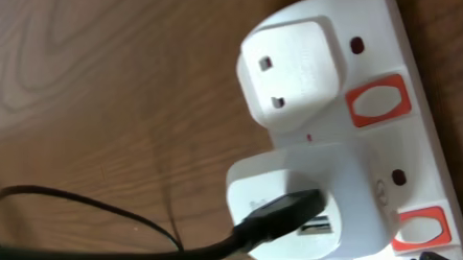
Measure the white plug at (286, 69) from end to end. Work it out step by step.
Actual size ~ 4.3 cm
Opposite edges: (272, 27), (304, 122)
Size in pixels = sqrt((304 - 272)**2 + (122 - 27)**2) = 100 px
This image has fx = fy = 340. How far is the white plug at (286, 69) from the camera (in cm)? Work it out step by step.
Distance from the camera = focal length * actual size / size in pixels = 340 * 4.3 / 100 = 14.6 cm
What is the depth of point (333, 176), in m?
0.116
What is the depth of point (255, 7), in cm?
18.1
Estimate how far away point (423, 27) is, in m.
0.135
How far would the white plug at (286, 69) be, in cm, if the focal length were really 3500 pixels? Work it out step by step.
Distance from the camera = focal length * actual size / size in pixels = 3500 * 4.3 / 100 = 150.5 cm
